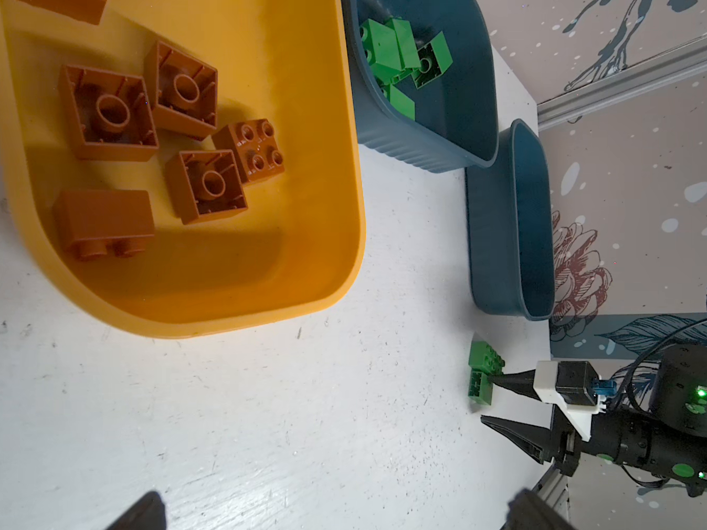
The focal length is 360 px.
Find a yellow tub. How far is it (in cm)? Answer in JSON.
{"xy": [267, 265], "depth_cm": 24.0}
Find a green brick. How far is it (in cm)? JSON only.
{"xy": [484, 359], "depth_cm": 45.6}
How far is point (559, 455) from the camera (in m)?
0.374
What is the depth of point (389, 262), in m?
0.347
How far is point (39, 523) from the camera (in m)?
0.153
